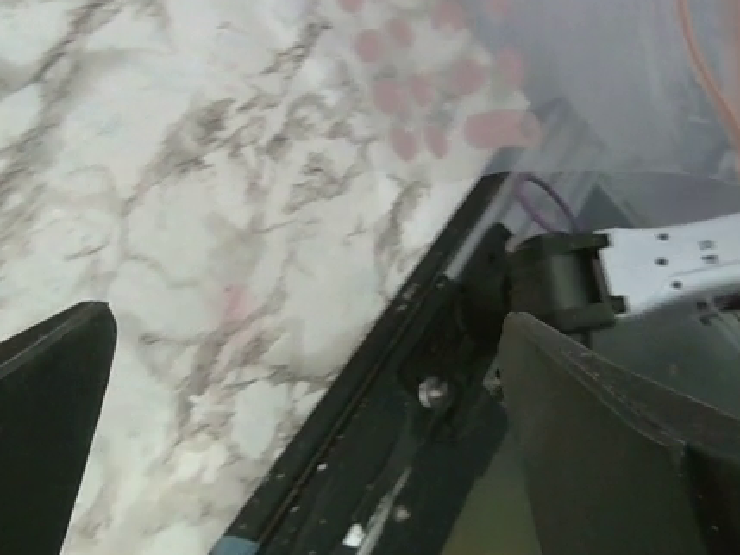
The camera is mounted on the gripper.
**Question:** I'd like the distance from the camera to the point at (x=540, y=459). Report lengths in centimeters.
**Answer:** The estimated depth of the point at (x=540, y=459) from the camera is 12.3 centimeters.

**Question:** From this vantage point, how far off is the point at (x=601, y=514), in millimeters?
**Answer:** The depth of the point at (x=601, y=514) is 97 millimeters.

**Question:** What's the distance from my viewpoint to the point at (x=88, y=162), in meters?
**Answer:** Relative to the camera, the point at (x=88, y=162) sits at a depth of 0.449 meters.

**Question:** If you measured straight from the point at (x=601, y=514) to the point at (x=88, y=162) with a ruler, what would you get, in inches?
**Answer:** Straight-line distance, the point at (x=601, y=514) to the point at (x=88, y=162): 17.0 inches.

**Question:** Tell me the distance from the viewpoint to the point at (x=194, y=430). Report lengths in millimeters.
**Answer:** From the lens, the point at (x=194, y=430) is about 448 millimeters away.

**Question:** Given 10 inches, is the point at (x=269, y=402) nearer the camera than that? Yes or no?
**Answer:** No

